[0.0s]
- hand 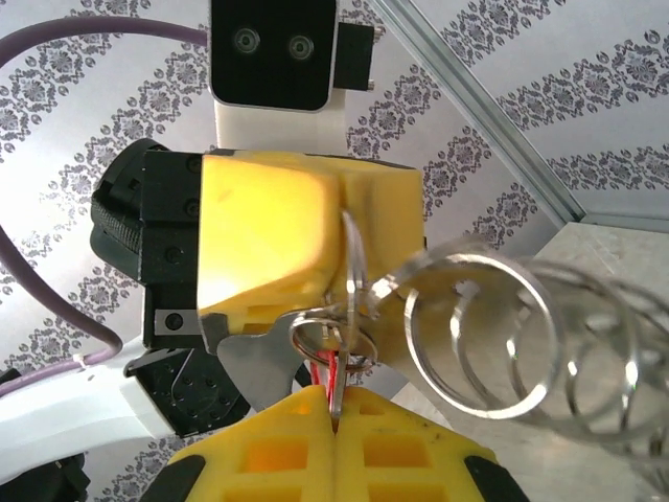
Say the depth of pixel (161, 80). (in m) The distance from the camera to pixel (161, 80) is 0.630m.
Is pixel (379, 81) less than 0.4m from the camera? no
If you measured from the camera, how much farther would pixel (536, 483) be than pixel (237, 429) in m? The difference in camera distance, pixel (536, 483) minus pixel (237, 429), is 0.325m.
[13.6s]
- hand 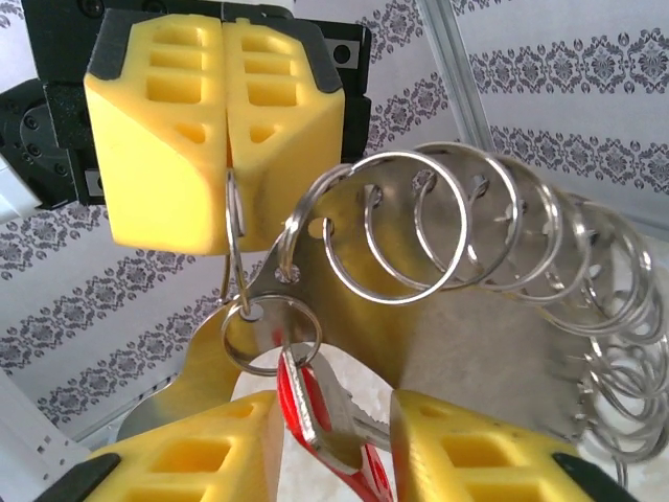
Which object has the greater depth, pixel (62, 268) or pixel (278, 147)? As for pixel (62, 268) and pixel (278, 147), the farther away is pixel (62, 268).
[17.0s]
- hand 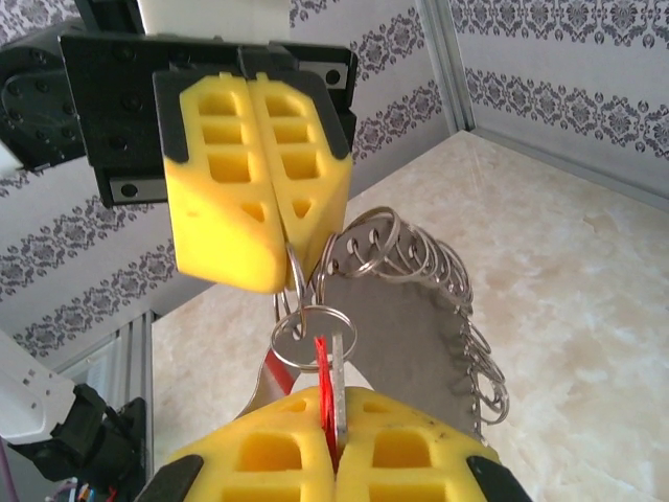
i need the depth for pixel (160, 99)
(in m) Pixel (160, 99) lies at roughly 0.112m from the camera.
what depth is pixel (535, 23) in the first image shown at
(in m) The distance from the camera to pixel (535, 23) in the first image shown comes out to 0.472m.
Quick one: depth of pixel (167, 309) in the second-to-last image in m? The distance from the camera to pixel (167, 309) in the second-to-last image comes out to 0.733m.
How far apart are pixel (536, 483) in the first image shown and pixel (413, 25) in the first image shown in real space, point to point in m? Measured point to point, pixel (536, 483) in the first image shown and pixel (413, 25) in the first image shown are 0.633m apart.
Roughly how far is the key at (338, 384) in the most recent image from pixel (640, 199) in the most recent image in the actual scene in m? The key at (338, 384) in the most recent image and pixel (640, 199) in the most recent image are 0.600m apart.
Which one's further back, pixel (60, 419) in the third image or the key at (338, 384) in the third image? Comparing the key at (338, 384) in the third image and pixel (60, 419) in the third image, the more distant object is pixel (60, 419) in the third image.
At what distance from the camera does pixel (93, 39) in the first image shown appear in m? The image puts pixel (93, 39) in the first image shown at a depth of 0.608m.
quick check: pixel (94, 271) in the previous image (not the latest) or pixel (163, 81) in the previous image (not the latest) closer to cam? Of pixel (94, 271) in the previous image (not the latest) and pixel (163, 81) in the previous image (not the latest), the one in front from the camera's view is pixel (163, 81) in the previous image (not the latest).
